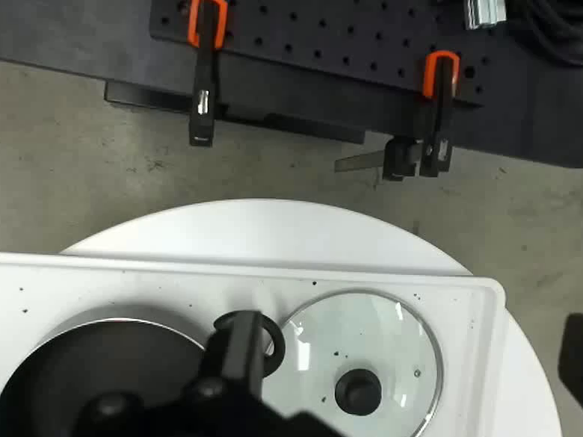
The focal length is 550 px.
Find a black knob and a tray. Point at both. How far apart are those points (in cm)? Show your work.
Black knob: pixel (356, 387), depth ≈ 68.5 cm
Tray: pixel (18, 292), depth ≈ 64.0 cm
Difference across the image ≈ 41.7 cm
Depth difference = 68.5 - 64.0 = 4.5 cm
Straight-line distance = √(difference across the image² + depth difference²) = √(41.7² + 4.5²) = 41.9 cm
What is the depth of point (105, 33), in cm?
45.7
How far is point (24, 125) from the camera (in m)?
1.352
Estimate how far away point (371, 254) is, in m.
0.694
